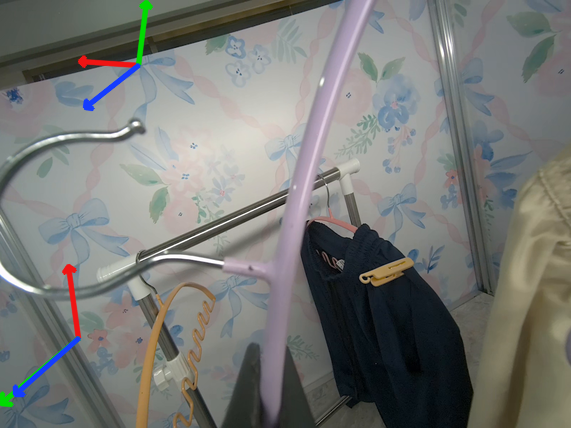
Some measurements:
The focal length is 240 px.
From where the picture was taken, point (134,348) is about five hundred eighty-nine millimetres away.
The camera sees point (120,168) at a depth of five hundred forty-seven millimetres.
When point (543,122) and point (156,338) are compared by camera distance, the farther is point (543,122).
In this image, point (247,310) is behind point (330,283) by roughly one hundred thirty-two millimetres.
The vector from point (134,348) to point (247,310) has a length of two hundred ninety-seven millimetres.
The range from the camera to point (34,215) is five hundred one millimetres.
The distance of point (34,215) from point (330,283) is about six hundred seventy millimetres.
